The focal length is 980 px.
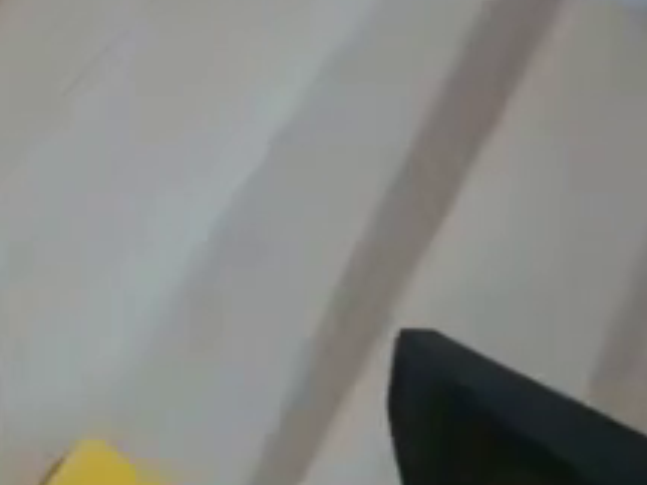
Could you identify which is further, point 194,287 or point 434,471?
point 194,287

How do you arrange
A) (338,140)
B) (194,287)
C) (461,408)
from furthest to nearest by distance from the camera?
1. (338,140)
2. (194,287)
3. (461,408)

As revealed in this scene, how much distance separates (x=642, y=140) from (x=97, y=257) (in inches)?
5.98

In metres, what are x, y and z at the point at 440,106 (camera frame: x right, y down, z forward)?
(0.029, -0.036, 0.272)

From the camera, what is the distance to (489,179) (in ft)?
0.869

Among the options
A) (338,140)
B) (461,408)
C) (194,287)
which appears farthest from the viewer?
(338,140)

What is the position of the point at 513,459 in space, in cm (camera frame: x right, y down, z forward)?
(1.5, 1.8, 8.5)

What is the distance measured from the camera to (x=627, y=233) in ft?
0.880

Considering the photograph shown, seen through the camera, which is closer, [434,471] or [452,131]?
[434,471]

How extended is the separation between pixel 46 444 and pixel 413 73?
142mm

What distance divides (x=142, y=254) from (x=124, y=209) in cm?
1.3

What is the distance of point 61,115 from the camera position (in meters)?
0.238

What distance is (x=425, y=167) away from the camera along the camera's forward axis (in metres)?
0.261

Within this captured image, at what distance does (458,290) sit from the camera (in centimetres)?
24.6

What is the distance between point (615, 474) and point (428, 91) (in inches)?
7.98

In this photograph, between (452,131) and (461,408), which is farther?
(452,131)

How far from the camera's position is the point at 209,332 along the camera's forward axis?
0.222 metres

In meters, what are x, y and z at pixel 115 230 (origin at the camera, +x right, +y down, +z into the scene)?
(-0.049, -0.003, 0.228)

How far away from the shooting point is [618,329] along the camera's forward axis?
253 millimetres

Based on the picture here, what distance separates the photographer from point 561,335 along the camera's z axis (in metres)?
0.248

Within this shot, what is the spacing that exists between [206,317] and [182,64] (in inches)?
2.86

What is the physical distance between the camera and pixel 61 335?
210 millimetres

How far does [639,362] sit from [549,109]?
0.072 m
